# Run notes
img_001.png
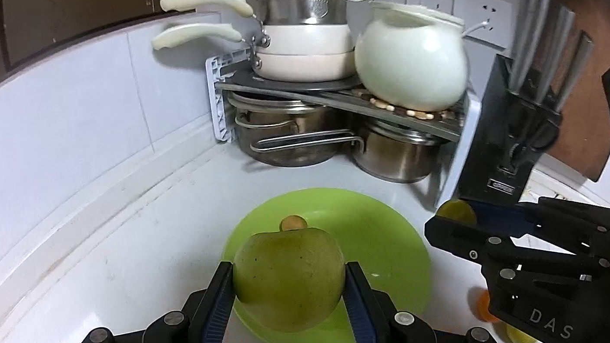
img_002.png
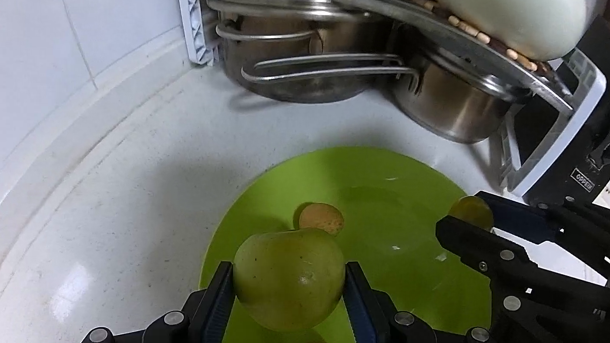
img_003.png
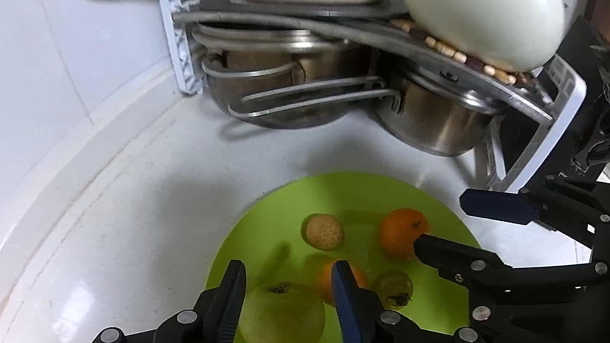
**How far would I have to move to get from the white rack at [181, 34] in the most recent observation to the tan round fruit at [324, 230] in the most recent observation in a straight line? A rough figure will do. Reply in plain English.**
Roughly 257 millimetres.

